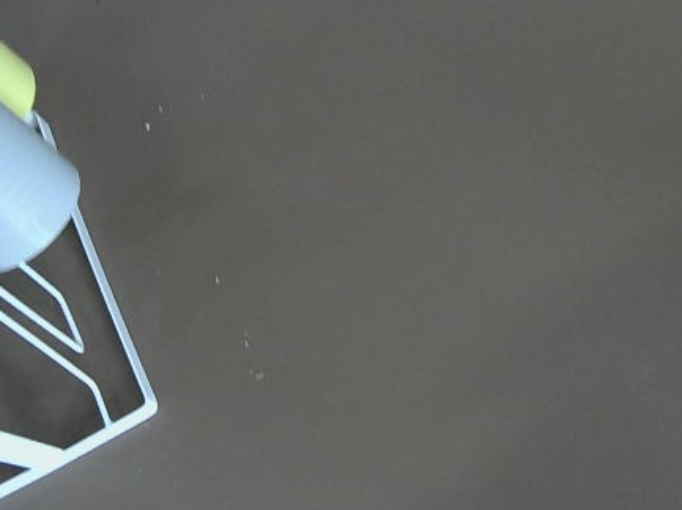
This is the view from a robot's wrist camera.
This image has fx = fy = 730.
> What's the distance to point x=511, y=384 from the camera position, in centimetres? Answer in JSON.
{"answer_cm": 37.8}
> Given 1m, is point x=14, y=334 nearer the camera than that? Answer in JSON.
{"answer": true}
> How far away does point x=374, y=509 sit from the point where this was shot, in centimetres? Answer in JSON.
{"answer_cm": 36.5}
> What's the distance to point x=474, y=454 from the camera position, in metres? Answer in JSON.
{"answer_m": 0.369}
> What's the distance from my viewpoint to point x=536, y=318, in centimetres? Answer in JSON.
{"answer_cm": 38.8}
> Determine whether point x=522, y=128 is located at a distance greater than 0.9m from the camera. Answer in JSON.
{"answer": false}
